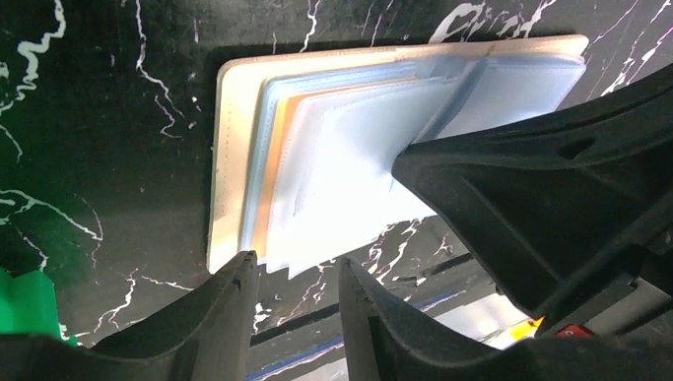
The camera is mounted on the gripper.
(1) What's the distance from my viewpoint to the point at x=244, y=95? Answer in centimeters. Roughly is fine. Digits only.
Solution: 12
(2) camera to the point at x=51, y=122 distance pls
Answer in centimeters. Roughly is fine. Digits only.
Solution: 10
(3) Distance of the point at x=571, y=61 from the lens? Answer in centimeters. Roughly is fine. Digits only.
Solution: 18
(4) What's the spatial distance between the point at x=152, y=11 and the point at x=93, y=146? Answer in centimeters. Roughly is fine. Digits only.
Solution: 4
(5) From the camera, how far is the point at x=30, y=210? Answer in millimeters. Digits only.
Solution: 118
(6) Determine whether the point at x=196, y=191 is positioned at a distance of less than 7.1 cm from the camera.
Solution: no
